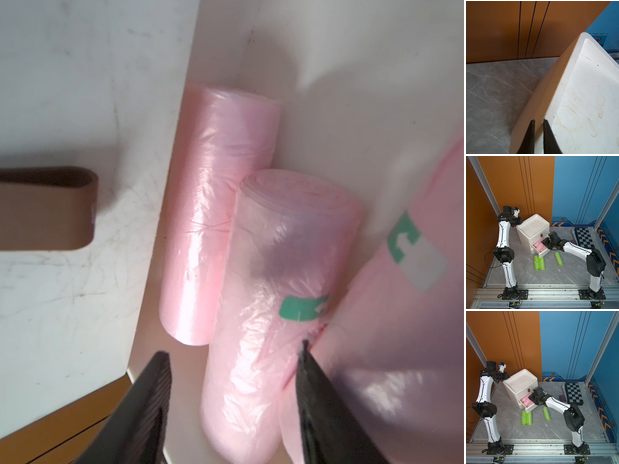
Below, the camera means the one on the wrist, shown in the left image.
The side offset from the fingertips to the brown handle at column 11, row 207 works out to 5.7cm to the left.
